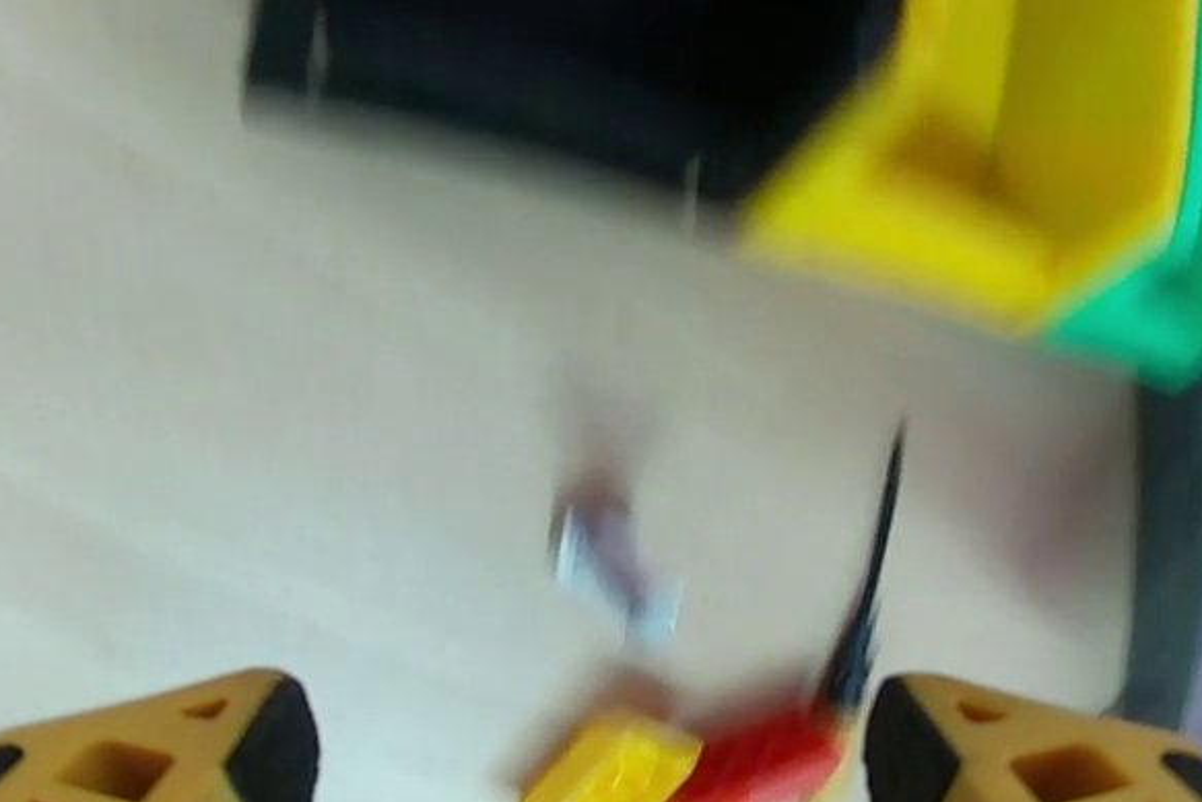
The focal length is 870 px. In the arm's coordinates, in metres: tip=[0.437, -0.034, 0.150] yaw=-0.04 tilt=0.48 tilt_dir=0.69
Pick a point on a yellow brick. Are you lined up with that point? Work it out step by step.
Yellow brick: at (619, 767)
Going straight down, the gripper lands at: (391, 395)
Gap right in the image ≈ 0.058 m
Gap up in the image ≈ -0.125 m
Image right, in the arm's axes = (cos(yaw), sin(yaw)) = (cos(-0.04), sin(-0.04)) = (0.999, -0.040)
Image up, in the arm's axes = (-sin(yaw), cos(yaw)) = (0.040, 0.999)
Move = gap right × image right + gap up × image up = 0.058 × (0.999, -0.040) + (-0.125) × (0.040, 0.999) = (0.053, -0.127) m
Target = tip + move = (0.437, -0.034) + (0.053, -0.127) = (0.490, -0.161) m
Distance to move = √(0.053² + (-0.127)²) = 0.138 m
Lined up (within 0.02 m)? 0.138 ≥ 0.02, so no
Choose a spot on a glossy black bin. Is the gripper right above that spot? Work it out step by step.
Glossy black bin: at (671, 40)
Going straight down, the gripper lands at: (391, 395)
Gap right in the image ≈ 0.075 m
Gap up in the image ≈ 0.092 m
Image right, in the arm's axes = (cos(yaw), sin(yaw)) = (cos(-0.04), sin(-0.04)) = (0.999, -0.040)
Image up, in the arm's axes = (-sin(yaw), cos(yaw)) = (0.040, 0.999)
Move = gap right × image right + gap up × image up = 0.075 × (0.999, -0.040) + 0.092 × (0.040, 0.999) = (0.079, 0.089) m
Target = tip + move = (0.437, -0.034) + (0.079, 0.089) = (0.516, 0.055) m
Distance to move = √(0.079² + 0.089²) = 0.119 m
Lined up (within 0.02 m)? 0.119 ≥ 0.02, so no
